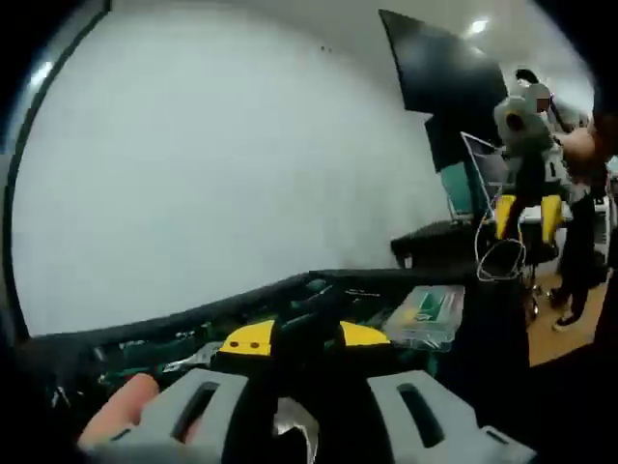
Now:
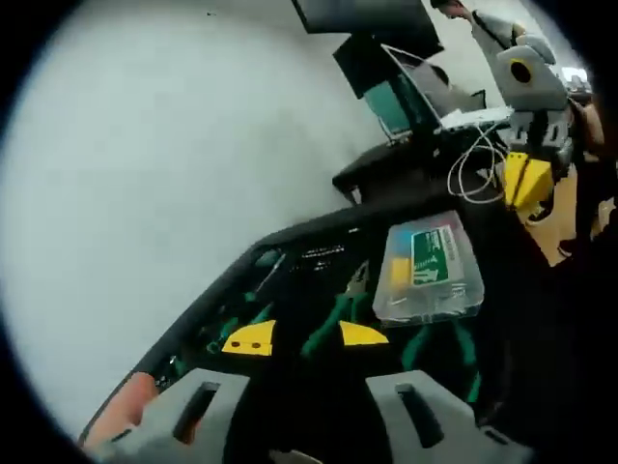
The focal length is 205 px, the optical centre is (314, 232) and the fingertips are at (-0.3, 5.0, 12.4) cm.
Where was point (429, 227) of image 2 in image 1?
[441, 291]
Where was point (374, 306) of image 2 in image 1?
[383, 327]
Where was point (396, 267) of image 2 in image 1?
[406, 311]
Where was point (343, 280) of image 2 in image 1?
[369, 313]
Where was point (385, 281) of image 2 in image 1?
[396, 316]
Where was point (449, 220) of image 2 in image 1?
[457, 290]
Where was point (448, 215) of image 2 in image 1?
[458, 287]
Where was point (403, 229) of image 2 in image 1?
[423, 289]
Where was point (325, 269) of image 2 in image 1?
[360, 303]
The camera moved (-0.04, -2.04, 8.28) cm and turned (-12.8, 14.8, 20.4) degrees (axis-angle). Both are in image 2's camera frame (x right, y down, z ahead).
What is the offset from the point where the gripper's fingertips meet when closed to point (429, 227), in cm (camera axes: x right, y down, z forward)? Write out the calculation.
Match in image 1: (441, 291)
Lens distortion: too large to triangulate
Estimated depth ≈ 16.7 cm
Right of the camera ≈ 10.5 cm
Down from the camera ≈ -0.4 cm
Offset = (right, down, depth) - fingertips = (10.5, -0.4, 16.7) - (-0.3, 5.0, 12.4) = (10.8, -5.4, 4.3) cm
Between the fingers? no
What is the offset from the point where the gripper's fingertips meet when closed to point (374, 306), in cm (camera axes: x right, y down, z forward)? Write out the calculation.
Match in image 1: (383, 327)
Lens distortion: too large to triangulate
Estimated depth ≈ 13.2 cm
Right of the camera ≈ 4.2 cm
Down from the camera ≈ 5.2 cm
Offset = (right, down, depth) - fingertips = (4.2, 5.2, 13.2) - (-0.3, 5.0, 12.4) = (4.5, 0.2, 0.8) cm
Between the fingers? maybe
